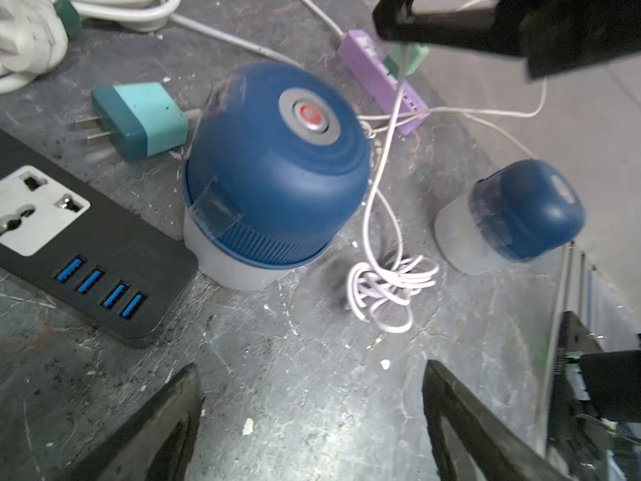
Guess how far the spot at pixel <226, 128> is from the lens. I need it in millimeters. 99 mm
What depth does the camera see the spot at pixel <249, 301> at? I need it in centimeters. 19 cm
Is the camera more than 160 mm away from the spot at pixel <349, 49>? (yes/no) yes
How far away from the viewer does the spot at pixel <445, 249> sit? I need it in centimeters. 30 cm
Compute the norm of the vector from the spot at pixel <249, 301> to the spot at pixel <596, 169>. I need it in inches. 25 in
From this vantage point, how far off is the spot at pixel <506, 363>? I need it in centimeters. 29 cm
